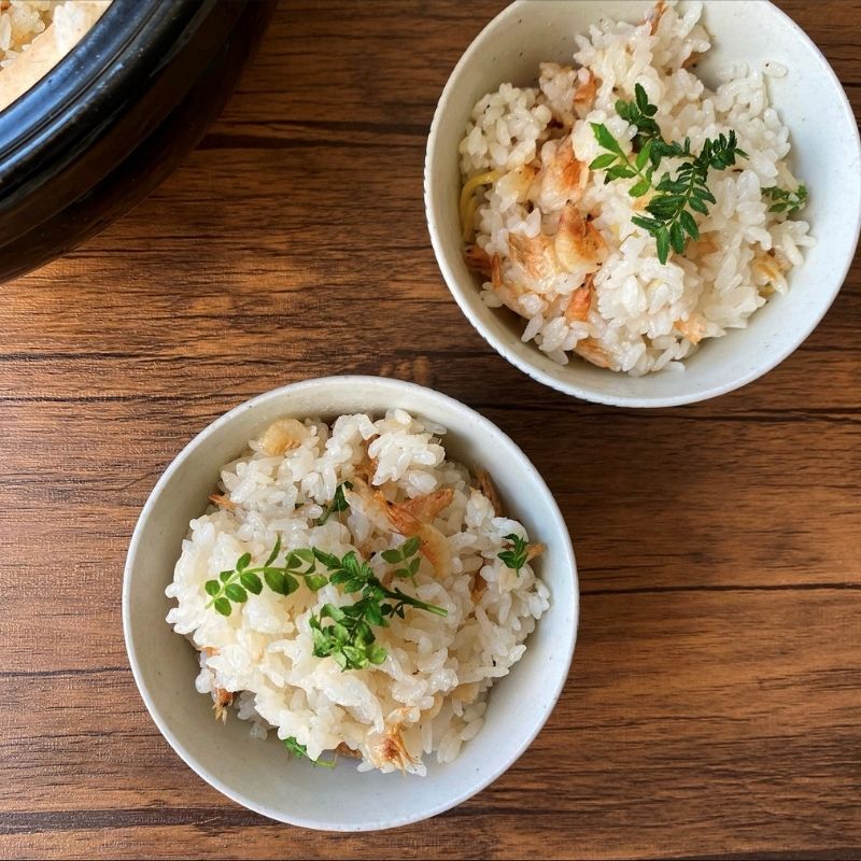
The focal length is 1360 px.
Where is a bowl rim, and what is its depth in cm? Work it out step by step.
Location: (138, 549)
Endpoints: (335, 830), (354, 375)
Size in pixels = √((354 - 335)² + (830 - 375)²) = 455 px
Actual size ≈ 11.7 cm
Depth = focal length × actual size / size in pixels = 1360 × 11.7 / 455 = 35.0 cm
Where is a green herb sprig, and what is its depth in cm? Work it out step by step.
Location: (339, 573)
Endpoints: (208, 581), (447, 614)
Size in pixels = √((447 - 208)² + (614 - 581)²) = 241 px
Actual size ≈ 5.9 cm
Depth = focal length × actual size / size in pixels = 1360 × 5.9 / 241 = 33.3 cm
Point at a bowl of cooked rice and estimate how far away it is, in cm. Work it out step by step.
Location: (349, 603)
Endpoints: (165, 735), (536, 470)
Size in pixels = √((536 - 165)² + (735 - 470)²) = 456 px
Actual size ≈ 11.9 cm
Depth = focal length × actual size / size in pixels = 1360 × 11.9 / 456 = 35.5 cm
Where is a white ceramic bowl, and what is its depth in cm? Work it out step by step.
Location: (268, 758)
Endpoints: (139, 687), (572, 551)
Size in pixels = √((572 - 139)² + (687 - 551)²) = 454 px
Actual size ≈ 11.9 cm
Depth = focal length × actual size / size in pixels = 1360 × 11.9 / 454 = 35.6 cm
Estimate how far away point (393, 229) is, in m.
0.388
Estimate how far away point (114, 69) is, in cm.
30.1
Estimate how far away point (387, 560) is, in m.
0.342
